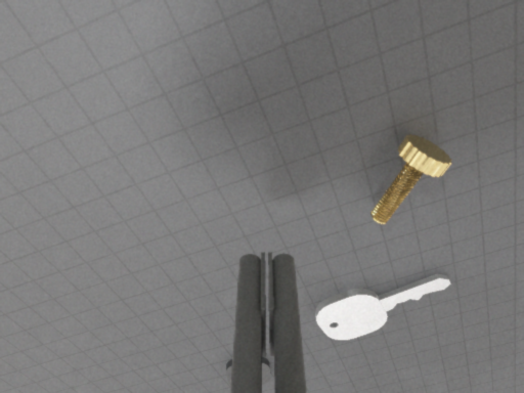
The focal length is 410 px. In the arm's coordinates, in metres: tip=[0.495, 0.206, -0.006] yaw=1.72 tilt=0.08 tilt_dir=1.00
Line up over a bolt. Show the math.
Bolt: at (419, 160)
Spot straight below the gripper: (259, 192)
Error right in the image: about 0.042 m
Error up in the image: about 0.018 m
Image right, in the arm's axes = (cos(yaw), sin(yaw)) = (cos(1.72), sin(1.72)) = (-0.149, 0.989)
Image up, in the arm's axes = (-sin(yaw), cos(yaw)) = (-0.989, -0.149)
Move = error right * image right + error up * image up = 0.042 * (-0.149, 0.989) + 0.018 * (-0.989, -0.149) = (-0.024, 0.039) m
Goal = tip + move = (0.495, 0.206) + (-0.024, 0.039) = (0.471, 0.245) m
Distance to move = sqrt((-0.024)^2 + 0.039^2) = 0.046 m
Lined up to begin with (within 0.02 m)? 0.046 >= 0.02, so no
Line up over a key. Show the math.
Key: at (368, 307)
Spot straight below the gripper: (259, 192)
Error right in the image: about 0.042 m
Error up in the image: about -0.057 m
Image right, in the arm's axes = (cos(yaw), sin(yaw)) = (cos(1.72), sin(1.72)) = (-0.149, 0.989)
Image up, in the arm's axes = (-sin(yaw), cos(yaw)) = (-0.989, -0.149)
Move = error right * image right + error up * image up = 0.042 * (-0.149, 0.989) + (-0.057) * (-0.989, -0.149) = (0.050, 0.050) m
Goal = tip + move = (0.495, 0.206) + (0.050, 0.050) = (0.545, 0.256) m
Distance to move = sqrt(0.050^2 + 0.050^2) = 0.071 m
Lined up to begin with (within 0.02 m)? 0.071 >= 0.02, so no
